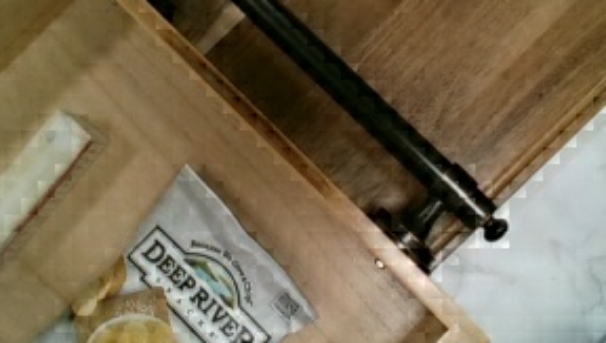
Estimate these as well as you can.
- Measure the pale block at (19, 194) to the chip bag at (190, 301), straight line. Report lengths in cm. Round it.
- 13 cm
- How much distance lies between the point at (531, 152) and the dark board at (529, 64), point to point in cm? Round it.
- 6 cm
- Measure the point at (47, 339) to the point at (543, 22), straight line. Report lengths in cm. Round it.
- 39 cm
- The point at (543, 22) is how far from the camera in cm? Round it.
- 44 cm
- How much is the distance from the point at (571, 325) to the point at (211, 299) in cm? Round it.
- 25 cm
